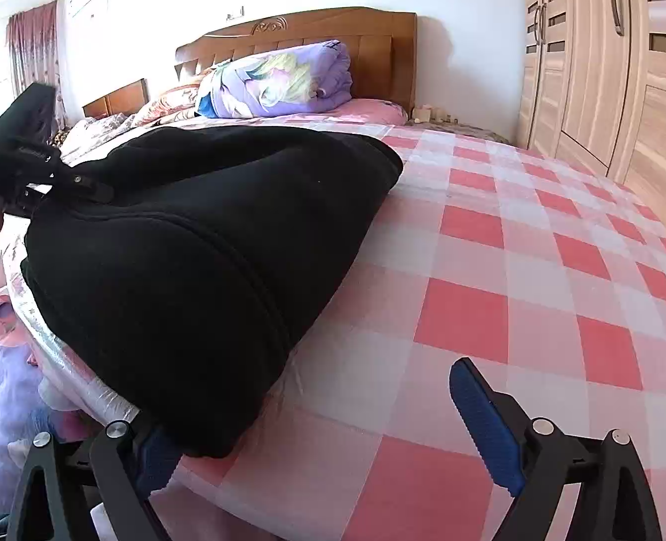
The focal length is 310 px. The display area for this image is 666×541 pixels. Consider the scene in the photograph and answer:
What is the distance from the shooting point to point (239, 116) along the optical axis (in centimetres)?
122.7

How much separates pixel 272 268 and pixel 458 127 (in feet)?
5.523

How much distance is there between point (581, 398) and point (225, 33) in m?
2.382

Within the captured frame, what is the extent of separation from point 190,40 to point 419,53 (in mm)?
1702

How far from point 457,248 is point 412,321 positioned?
0.086m

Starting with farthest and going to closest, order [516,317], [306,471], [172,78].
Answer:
1. [172,78]
2. [516,317]
3. [306,471]

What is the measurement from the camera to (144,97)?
7.023 feet

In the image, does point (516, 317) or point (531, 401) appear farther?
point (516, 317)

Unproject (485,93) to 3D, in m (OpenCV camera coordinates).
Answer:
(0.849, -1.003, 1.371)

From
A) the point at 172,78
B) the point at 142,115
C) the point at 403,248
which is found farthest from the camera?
the point at 172,78

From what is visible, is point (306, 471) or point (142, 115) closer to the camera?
point (306, 471)

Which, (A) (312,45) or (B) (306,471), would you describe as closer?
(B) (306,471)

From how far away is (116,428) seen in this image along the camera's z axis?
2.49 inches

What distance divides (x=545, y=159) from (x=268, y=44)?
1780mm

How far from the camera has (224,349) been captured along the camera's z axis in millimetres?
102

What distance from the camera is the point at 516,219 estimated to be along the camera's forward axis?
0.259m

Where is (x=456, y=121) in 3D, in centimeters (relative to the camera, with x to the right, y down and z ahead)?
(70.5, -86.2, 152.3)

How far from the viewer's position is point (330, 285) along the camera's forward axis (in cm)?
16.6

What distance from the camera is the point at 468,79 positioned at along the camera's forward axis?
4.467 feet

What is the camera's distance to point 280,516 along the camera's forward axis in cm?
9.6

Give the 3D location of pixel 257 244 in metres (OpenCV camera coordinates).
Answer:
(-0.032, -0.011, 0.127)

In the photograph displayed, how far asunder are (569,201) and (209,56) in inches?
89.67

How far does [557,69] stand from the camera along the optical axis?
2.318 ft
